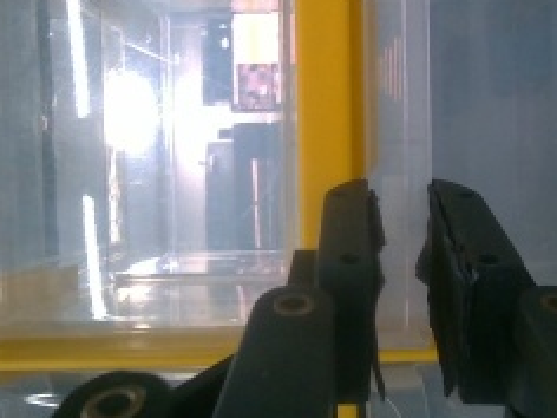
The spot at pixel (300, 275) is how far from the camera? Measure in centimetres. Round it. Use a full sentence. Judging by eye, the spot at pixel (300, 275) is 9 centimetres from the camera.
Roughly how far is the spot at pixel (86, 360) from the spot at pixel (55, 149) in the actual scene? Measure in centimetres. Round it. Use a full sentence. The distance from the spot at pixel (86, 360) to the spot at pixel (55, 149) is 10 centimetres.
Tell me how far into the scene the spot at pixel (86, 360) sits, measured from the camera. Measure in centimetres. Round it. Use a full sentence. The camera is separated from the spot at pixel (86, 360) by 10 centimetres.
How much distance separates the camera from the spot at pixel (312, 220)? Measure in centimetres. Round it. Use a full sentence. In camera coordinates, the spot at pixel (312, 220) has a depth of 9 centimetres.
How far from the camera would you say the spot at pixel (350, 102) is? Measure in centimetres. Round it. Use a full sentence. The spot at pixel (350, 102) sits 9 centimetres from the camera.
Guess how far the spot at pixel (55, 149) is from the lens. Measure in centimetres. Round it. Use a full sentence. Measured from the camera, the spot at pixel (55, 149) is 18 centimetres away.
